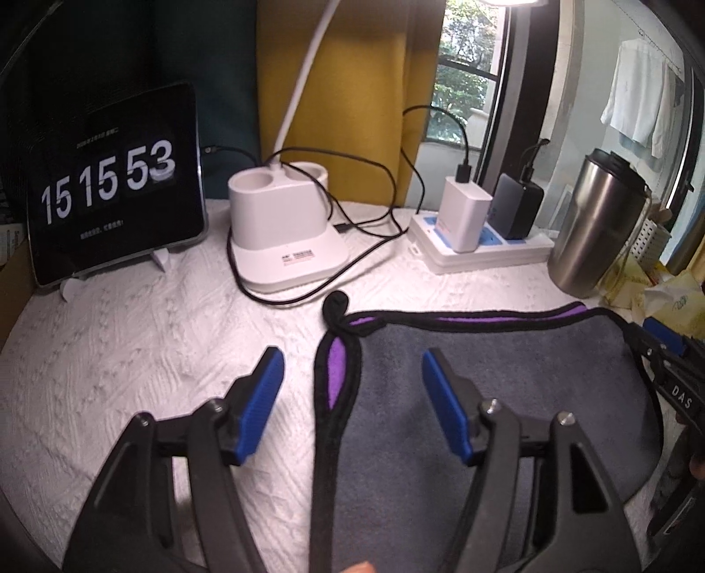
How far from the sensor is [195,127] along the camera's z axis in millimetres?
202

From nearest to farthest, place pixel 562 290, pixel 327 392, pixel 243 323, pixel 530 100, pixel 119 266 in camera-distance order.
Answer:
pixel 327 392
pixel 243 323
pixel 119 266
pixel 562 290
pixel 530 100

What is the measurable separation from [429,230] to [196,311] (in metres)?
0.22

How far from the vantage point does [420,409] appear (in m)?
0.14

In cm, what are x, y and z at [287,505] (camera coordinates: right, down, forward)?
(-3.3, 11.4, 10.2)

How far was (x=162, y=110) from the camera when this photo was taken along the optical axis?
18.0 centimetres

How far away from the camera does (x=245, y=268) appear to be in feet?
0.71

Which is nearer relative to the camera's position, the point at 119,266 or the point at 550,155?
the point at 119,266

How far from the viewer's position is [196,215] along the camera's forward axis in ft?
0.74

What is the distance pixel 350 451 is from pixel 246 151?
11.06 inches

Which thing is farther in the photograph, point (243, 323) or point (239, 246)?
point (239, 246)

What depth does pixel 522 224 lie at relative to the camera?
9.65 inches

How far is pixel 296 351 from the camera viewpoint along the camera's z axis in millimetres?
174

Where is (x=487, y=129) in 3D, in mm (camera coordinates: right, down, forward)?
(238, -270, 367)

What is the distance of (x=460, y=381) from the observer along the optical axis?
0.294 ft

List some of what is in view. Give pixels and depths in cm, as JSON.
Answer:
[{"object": "desk", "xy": [132, 353], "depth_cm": 15.0}]

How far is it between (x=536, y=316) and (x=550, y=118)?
2192 millimetres

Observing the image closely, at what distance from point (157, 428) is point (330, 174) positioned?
25.7 centimetres
